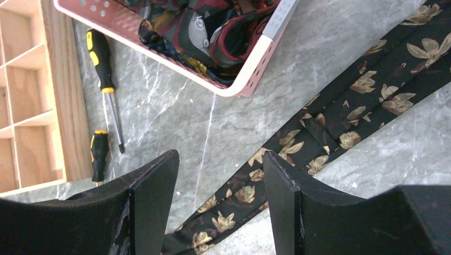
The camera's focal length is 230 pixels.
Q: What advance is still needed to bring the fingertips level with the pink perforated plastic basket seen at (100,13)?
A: 24.7 cm
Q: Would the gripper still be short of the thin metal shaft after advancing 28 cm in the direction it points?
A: no
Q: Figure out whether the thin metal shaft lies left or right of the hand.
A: left
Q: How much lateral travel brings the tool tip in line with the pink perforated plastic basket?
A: 17.7 cm to the left
